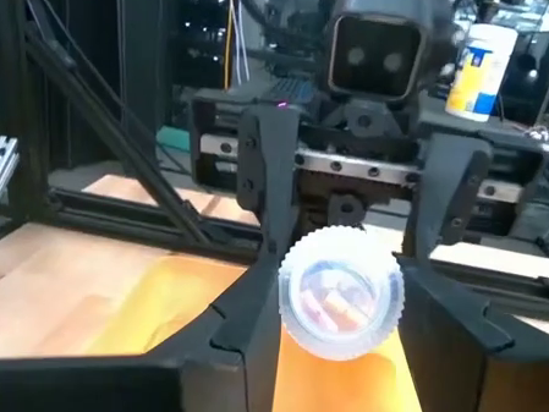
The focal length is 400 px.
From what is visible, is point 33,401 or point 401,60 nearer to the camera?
point 33,401

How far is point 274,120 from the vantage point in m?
0.195

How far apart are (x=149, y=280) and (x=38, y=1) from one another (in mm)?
319

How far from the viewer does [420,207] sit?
0.536ft

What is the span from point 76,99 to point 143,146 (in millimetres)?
84

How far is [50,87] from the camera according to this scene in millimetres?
473

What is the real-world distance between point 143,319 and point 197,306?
0.058m

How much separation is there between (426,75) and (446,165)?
54 millimetres

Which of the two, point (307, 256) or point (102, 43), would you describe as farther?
point (102, 43)

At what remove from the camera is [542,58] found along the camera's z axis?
2905 millimetres

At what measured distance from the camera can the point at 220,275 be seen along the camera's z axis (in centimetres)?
38.0

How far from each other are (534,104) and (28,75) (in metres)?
3.539

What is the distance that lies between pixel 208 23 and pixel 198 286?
330.2cm

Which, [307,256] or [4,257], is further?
[4,257]

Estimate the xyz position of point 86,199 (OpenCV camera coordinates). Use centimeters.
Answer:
(-25.0, -0.8, 54.8)

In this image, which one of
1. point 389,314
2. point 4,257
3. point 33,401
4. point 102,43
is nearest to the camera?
point 33,401

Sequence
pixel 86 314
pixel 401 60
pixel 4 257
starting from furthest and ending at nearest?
1. pixel 4 257
2. pixel 86 314
3. pixel 401 60

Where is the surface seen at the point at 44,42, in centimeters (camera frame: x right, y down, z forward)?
(-24.2, -17.3, 43.3)

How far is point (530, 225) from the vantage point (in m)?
2.859

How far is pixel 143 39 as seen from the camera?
9.098 ft

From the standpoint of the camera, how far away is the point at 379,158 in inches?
8.30

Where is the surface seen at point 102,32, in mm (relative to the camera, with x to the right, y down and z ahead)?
(-1049, -1064, 2487)

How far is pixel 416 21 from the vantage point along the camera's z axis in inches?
7.13
